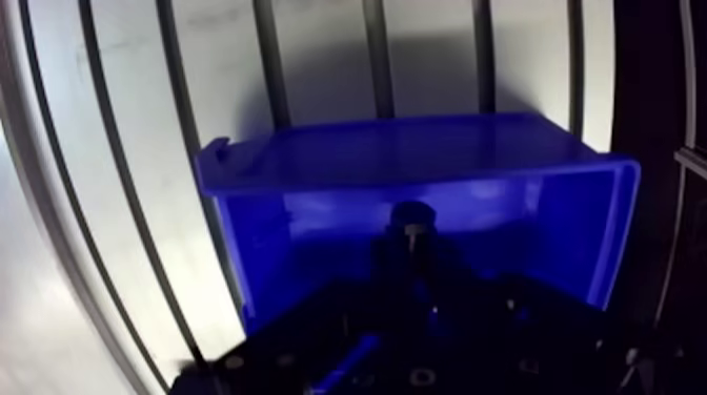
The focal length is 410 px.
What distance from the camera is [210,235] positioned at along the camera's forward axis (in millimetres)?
225

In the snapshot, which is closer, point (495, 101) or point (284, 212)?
point (495, 101)

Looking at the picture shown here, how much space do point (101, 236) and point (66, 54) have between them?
119 mm

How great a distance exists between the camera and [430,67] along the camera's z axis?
0.579 ft

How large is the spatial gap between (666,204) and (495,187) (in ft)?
5.076

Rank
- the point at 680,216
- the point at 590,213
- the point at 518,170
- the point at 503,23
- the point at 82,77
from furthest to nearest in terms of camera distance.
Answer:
the point at 680,216 > the point at 82,77 > the point at 503,23 > the point at 590,213 > the point at 518,170

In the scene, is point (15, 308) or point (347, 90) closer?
point (347, 90)

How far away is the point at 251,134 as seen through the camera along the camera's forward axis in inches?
7.71

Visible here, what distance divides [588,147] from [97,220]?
268 millimetres

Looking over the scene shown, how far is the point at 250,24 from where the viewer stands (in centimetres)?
17.3

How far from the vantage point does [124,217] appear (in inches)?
8.79

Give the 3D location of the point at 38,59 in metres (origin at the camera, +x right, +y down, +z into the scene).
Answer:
(-0.179, -0.085, 0.181)

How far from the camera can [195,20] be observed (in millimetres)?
172

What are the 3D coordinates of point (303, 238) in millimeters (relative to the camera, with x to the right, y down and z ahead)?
(-19, 20, 217)

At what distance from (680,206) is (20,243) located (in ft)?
6.073

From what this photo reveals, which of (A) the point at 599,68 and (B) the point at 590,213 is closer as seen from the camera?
(B) the point at 590,213

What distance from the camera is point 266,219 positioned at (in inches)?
7.77

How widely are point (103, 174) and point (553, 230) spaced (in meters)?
0.251

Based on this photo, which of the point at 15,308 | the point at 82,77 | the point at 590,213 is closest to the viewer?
the point at 590,213

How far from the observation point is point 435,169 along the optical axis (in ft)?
0.408

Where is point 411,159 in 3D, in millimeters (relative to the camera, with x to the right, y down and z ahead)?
(25, -14, 135)

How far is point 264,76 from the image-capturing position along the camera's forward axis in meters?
0.184

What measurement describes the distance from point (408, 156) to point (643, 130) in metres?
1.401
